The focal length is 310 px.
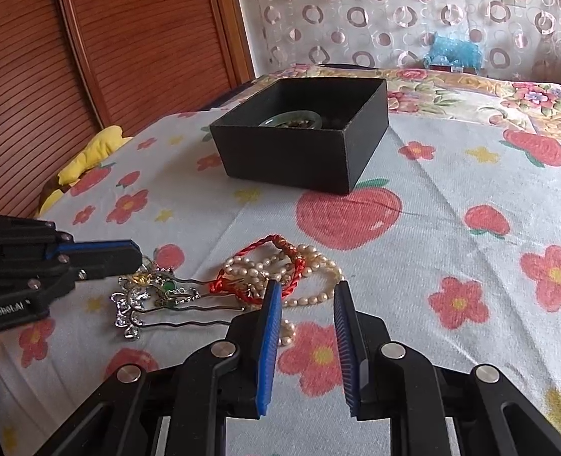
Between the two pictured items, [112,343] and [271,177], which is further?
[271,177]

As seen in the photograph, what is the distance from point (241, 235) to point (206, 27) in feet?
4.216

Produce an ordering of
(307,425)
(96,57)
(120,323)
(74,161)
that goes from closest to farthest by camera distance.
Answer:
(307,425), (120,323), (74,161), (96,57)

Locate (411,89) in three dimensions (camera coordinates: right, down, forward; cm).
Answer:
(52.1, -55.8, 108.0)

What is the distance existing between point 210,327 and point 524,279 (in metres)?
0.196

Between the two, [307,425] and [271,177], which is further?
[271,177]

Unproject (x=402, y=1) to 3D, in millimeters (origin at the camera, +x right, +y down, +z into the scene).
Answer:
(734, -1423, 1456)

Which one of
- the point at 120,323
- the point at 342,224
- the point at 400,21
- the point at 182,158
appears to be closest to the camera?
the point at 120,323

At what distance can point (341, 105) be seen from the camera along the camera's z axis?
12.08 inches

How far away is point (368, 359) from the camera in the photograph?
78 mm

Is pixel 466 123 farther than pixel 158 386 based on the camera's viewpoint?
Yes

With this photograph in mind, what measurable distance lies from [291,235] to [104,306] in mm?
157

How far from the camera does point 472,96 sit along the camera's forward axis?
94.8 centimetres

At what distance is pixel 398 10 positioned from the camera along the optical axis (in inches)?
59.53

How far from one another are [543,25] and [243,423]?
7.312 ft

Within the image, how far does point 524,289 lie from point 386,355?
0.133 m

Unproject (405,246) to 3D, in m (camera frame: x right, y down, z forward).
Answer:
(0.081, 0.012, 0.191)

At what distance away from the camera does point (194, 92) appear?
1175 mm

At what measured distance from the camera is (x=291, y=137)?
0.226 m

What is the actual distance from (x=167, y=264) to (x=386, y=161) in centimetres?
20.6

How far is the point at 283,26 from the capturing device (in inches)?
76.07

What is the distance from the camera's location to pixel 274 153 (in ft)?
0.809

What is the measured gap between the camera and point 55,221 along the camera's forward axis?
0.334 meters
